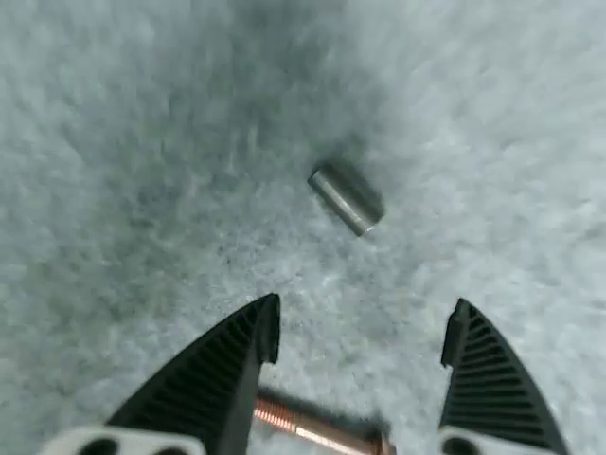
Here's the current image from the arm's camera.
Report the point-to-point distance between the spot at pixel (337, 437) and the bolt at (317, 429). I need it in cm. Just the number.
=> 1.0
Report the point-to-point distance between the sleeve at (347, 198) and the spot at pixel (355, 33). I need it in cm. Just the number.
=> 8.0
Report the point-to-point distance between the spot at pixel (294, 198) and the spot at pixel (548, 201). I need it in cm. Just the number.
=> 12.7
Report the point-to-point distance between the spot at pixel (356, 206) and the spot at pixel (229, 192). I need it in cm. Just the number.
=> 5.5
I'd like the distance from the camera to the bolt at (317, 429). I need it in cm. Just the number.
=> 18.2
